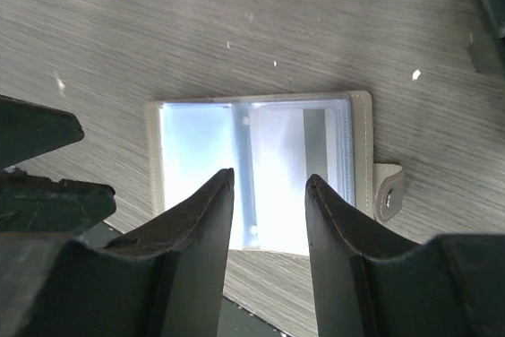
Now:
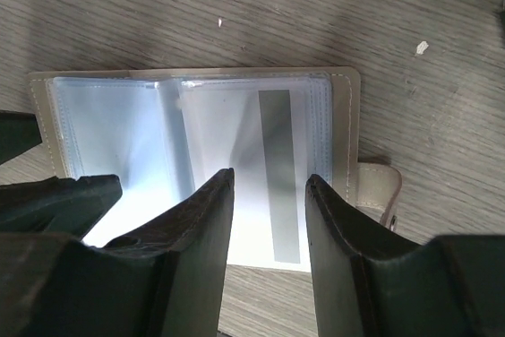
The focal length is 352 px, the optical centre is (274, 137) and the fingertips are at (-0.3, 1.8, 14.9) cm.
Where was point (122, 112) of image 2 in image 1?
[204, 127]
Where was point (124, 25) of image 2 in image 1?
[211, 68]
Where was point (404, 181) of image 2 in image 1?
[411, 179]
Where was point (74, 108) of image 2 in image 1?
[172, 125]
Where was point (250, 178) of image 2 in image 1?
[294, 179]
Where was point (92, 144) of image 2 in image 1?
[182, 152]
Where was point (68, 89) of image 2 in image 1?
[170, 112]
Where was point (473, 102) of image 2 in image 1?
[458, 113]
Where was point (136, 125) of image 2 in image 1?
[213, 137]
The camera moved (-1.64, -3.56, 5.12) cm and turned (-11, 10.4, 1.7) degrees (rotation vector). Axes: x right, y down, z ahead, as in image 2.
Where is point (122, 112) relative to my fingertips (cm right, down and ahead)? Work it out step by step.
In image 1: (204, 127)
Lens distortion: small
With the camera's turn undone = (204, 127) rotated by (11, -10.4, -1.7) degrees = (130, 59)
Disparity in y = 59 - 112 = -53 px
Pixels from centre = 59 - 137 = -78 px
Depth = (focal length * move down - pixels from centre * move ahead) / disparity = (352 * (-3.56) - (-78) * 5.12) / (-53) = (-1253.12 - (-399.36)) / (-53) = -853.76 / (-53) = 16.1 cm
Right of the camera = (x - centre x) * depth / focal length = (122 - 274) * 16.1 / 352 = -7.0 cm
Down from the camera = (y - centre y) * depth / focal length = (112 - 137) * 16.1 / 352 = -1.1 cm
Offset = (right, down, depth) - fingertips = (-7.0, -1.1, 16.1) - (-0.3, 1.8, 14.9) = (-6.7, -2.9, 1.2) cm
Between the fingers? no
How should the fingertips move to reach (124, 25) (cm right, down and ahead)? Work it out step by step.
In image 1: (211, 68)
Lens distortion: small
With the camera's turn undone = (211, 68) rotated by (11, -10.4, -1.7) degrees = (132, -9)
Disparity in y = -9 - 25 = -34 px
Pixels from centre = -9 - 137 = -146 px
Depth = (focal length * move down - pixels from centre * move ahead) / disparity = (352 * (-3.56) - (-146) * 5.12) / (-34) = (-1253.12 - (-747.52)) / (-34) = -505.6 / (-34) = 14.9 cm
Right of the camera = (x - centre x) * depth / focal length = (124 - 274) * 14.9 / 352 = -6.3 cm
Down from the camera = (y - centre y) * depth / focal length = (25 - 137) * 14.9 / 352 = -4.7 cm
Offset = (right, down, depth) - fingertips = (-6.3, -4.7, 14.9) - (-0.3, 1.8, 14.9) = (-6.0, -6.5, 0.0) cm
Between the fingers? no
